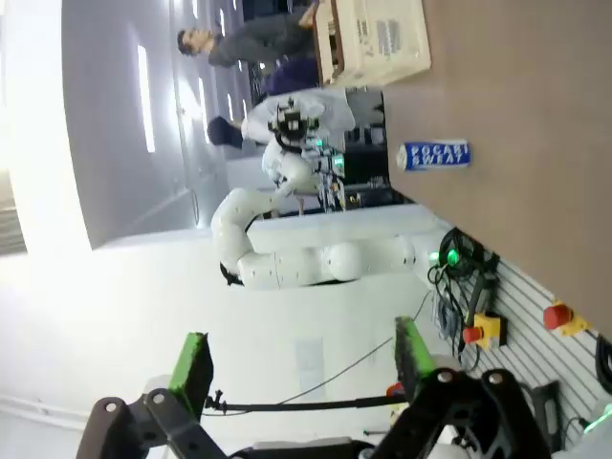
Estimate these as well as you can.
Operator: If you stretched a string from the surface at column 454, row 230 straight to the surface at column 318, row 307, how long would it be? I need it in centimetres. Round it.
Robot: The actual distance between the surface at column 454, row 230 and the surface at column 318, row 307 is close to 132 centimetres.
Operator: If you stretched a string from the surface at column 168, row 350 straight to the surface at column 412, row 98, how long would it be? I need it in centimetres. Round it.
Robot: The actual distance between the surface at column 168, row 350 and the surface at column 412, row 98 is close to 214 centimetres.
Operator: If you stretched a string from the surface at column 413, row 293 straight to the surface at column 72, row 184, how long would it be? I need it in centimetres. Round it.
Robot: The actual distance between the surface at column 413, row 293 and the surface at column 72, row 184 is close to 229 centimetres.
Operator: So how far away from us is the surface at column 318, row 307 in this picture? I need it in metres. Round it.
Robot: The depth of the surface at column 318, row 307 is 2.08 metres.
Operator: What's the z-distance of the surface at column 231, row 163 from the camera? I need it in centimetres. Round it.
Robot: In camera coordinates, the surface at column 231, row 163 has a depth of 597 centimetres.
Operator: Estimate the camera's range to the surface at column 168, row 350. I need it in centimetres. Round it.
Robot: The depth of the surface at column 168, row 350 is 215 centimetres.
